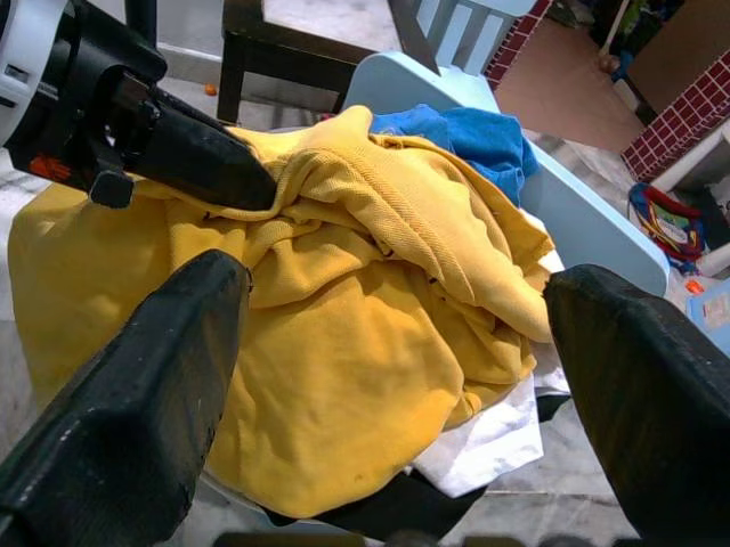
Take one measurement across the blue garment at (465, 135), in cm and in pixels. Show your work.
True size ≈ 12.3 cm
Edges: (412, 108), (534, 171)
Size in pixels = sqrt((534 - 412)^2 + (171 - 108)^2) = 137 px
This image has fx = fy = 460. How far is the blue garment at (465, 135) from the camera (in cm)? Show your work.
Distance = focal length * true size / size in pixels = 460 * 12.3 / 137 = 41.3 cm
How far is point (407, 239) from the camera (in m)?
0.212
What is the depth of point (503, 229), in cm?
31.1
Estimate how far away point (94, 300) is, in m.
0.222
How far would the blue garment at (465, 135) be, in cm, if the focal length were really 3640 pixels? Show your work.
Distance = focal length * true size / size in pixels = 3640 * 12.3 / 137 = 326.8 cm
